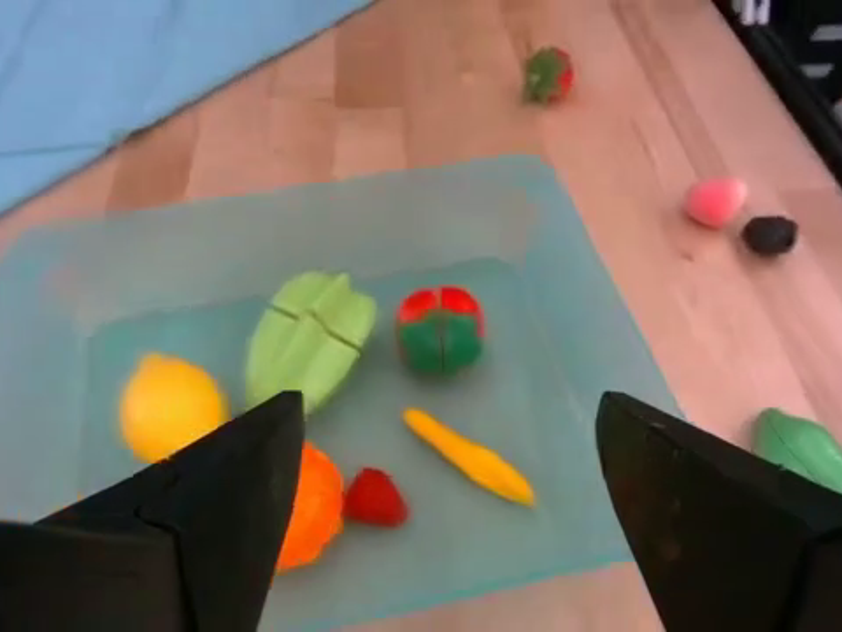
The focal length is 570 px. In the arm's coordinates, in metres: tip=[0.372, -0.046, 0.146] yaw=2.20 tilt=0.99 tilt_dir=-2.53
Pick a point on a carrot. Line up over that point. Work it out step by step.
Carrot: at (469, 457)
Spot straight below the gripper: (407, 587)
Gap right in the picture ≈ 0.028 m
Gap up in the picture ≈ 0.052 m
Picture right, in the arm's axes = (cos(yaw), sin(yaw)) = (cos(2.20), sin(2.20)) = (-0.589, 0.808)
Picture up, in the arm's axes = (-sin(yaw), cos(yaw)) = (-0.808, -0.589)
Move = gap right × picture right + gap up × picture up = 0.028 × (-0.589, 0.808) + 0.052 × (-0.808, -0.589) = (-0.059, -0.008) m
New position = tip + move = (0.372, -0.046) + (-0.059, -0.008) = (0.313, -0.054) m
Distance to move = √((-0.059)² + (-0.008)²) = 0.060 m
Lined up already (within 0.02 m)? 0.060 ≥ 0.02, so no
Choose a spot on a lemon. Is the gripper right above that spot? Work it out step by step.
Lemon: at (171, 404)
Spot straight below the gripper: (407, 587)
Gap right in the picture ≈ -0.096 m
Gap up in the picture ≈ 0.060 m
Picture right, in the arm's axes = (cos(yaw), sin(yaw)) = (cos(2.20), sin(2.20)) = (-0.589, 0.808)
Picture up, in the arm's axes = (-sin(yaw), cos(yaw)) = (-0.808, -0.589)
Move = gap right × picture right + gap up × picture up = -0.096 × (-0.589, 0.808) + 0.060 × (-0.808, -0.589) = (0.008, -0.113) m
New position = tip + move = (0.372, -0.046) + (0.008, -0.113) = (0.380, -0.159) m
Distance to move = √(0.008² + (-0.113)²) = 0.113 m
Lined up (within 0.02 m)? 0.113 ≥ 0.02, so no
